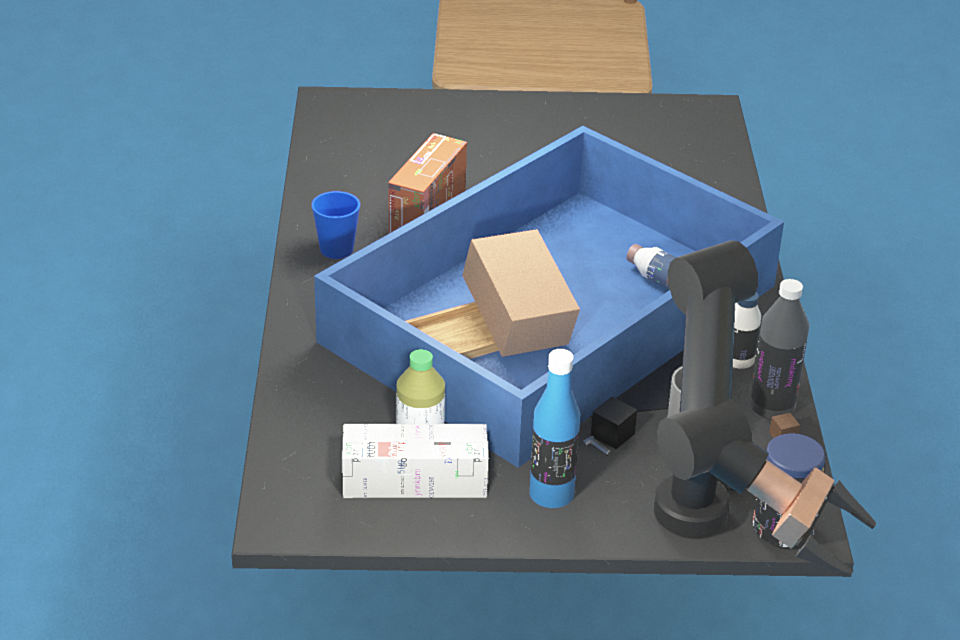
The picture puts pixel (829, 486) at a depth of 2.10 m.
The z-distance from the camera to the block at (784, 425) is 2.52 m.
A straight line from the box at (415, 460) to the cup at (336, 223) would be 0.56 m long.
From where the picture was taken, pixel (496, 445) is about 2.49 m away.
